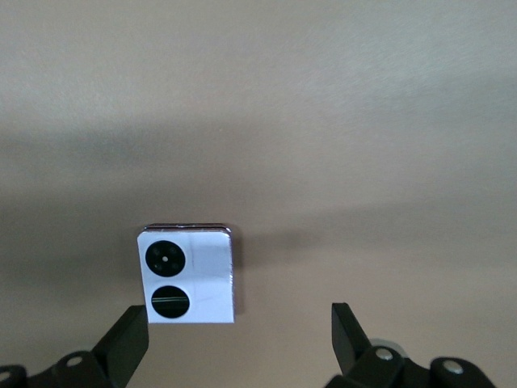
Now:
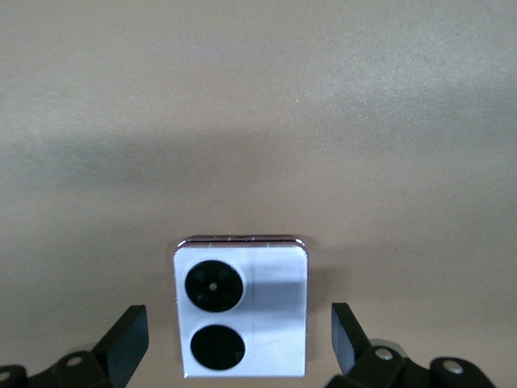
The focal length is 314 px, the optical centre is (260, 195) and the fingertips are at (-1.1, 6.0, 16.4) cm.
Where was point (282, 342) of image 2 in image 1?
[215, 298]
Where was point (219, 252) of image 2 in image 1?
[168, 235]
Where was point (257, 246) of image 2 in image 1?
[194, 231]
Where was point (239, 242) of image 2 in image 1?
[183, 228]
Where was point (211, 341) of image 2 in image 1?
[165, 297]
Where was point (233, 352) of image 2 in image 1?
[181, 305]
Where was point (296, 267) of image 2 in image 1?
[221, 246]
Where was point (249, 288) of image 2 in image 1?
[190, 260]
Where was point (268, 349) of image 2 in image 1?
[206, 303]
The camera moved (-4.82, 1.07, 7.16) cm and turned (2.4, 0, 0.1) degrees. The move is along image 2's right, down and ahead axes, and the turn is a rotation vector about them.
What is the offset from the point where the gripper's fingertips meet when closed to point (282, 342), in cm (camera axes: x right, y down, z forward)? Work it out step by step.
Match in image 1: (215, 298)
Lens distortion: small
Corrected for the turn = (215, 298) rotated by (-2.4, 0, -0.1) degrees = (215, 313)
Parallax in x = 215 − 282 = -67 px
Pixels from centre = 215 − 260 = -45 px
Depth = (focal length × move right − pixels from centre × move ahead) / parallax = (314 × (-4.82) − (-45) × 7.16) / (-67) = (-1513.48 − (-322.2)) / (-67) = -1191.28 / (-67) = 17.8 cm
Right of the camera = (x − centre x) × depth / focal length = (282 − 260) × 17.8 / 314 = 1.2 cm
Down from the camera = (y − centre y) × depth / focal length = (342 − 195) × 17.8 / 314 = 8.3 cm
From the fingertips = (right, down, depth) − fingertips = (1.2, 8.3, 17.8) − (-1.1, 6.0, 16.4) = (2.3, 2.3, 1.4) cm
Between the fingers? no
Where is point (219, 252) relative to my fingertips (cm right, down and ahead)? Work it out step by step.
Match in image 1: (168, 235)
Lens distortion: small
Corrected for the turn = (168, 235) rotated by (-2.4, 0, -0.1) degrees = (168, 249)
Parallax in x = 168 − 219 = -51 px
Pixels from centre = 168 − 260 = -92 px
Depth = (focal length × move right − pixels from centre × move ahead) / parallax = (314 × (-4.82) − (-92) × 7.16) / (-51) = (-1513.48 − (-658.72)) / (-51) = -854.76 / (-51) = 16.8 cm
Right of the camera = (x − centre x) × depth / focal length = (219 − 260) × 16.8 / 314 = -2.2 cm
Down from the camera = (y − centre y) × depth / focal length = (252 − 195) × 16.8 / 314 = 3.0 cm
From the fingertips = (right, down, depth) − fingertips = (-2.2, 3.0, 16.8) − (-1.1, 6.0, 16.4) = (-1.1, -3.0, 0.4) cm
Between the fingers? no
